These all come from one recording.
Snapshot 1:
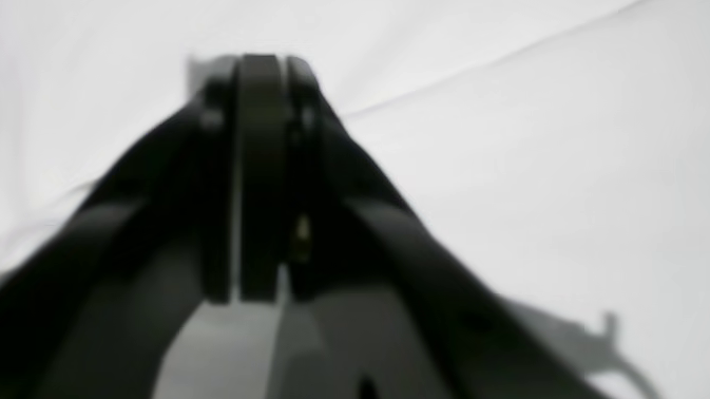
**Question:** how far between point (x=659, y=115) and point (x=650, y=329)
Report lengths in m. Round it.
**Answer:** 0.05

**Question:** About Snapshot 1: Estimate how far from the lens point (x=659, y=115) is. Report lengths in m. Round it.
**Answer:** 0.16

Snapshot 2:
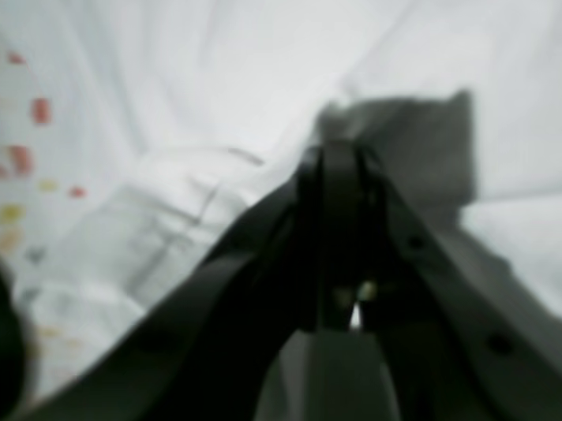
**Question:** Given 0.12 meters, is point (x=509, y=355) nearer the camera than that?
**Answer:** Yes.

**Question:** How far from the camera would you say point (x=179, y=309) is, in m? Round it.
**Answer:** 0.07

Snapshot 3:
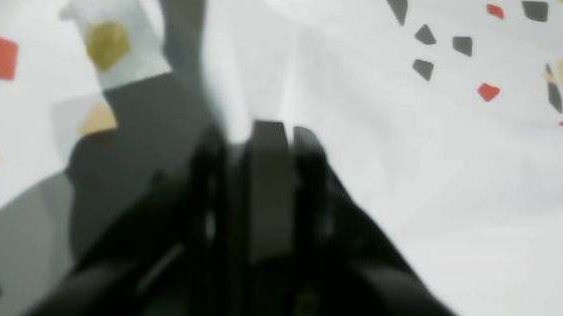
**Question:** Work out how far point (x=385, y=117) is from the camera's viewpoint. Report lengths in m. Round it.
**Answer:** 0.16

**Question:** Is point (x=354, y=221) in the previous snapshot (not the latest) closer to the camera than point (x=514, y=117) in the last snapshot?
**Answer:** Yes.

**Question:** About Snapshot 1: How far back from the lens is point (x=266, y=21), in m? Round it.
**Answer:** 0.19

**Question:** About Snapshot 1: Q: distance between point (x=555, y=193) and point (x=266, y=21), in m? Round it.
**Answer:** 0.10

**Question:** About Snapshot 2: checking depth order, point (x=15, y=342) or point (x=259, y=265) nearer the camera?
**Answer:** point (x=259, y=265)

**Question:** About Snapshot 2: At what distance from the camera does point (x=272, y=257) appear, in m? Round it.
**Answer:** 0.08

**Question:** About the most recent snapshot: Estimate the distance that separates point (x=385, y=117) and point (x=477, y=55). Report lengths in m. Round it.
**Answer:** 0.05

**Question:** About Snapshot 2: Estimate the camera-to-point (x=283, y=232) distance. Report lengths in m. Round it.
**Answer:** 0.09

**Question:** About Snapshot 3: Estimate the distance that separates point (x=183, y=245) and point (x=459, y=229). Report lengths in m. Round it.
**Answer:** 0.10

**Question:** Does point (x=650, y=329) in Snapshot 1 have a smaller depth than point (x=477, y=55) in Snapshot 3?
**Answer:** Yes.

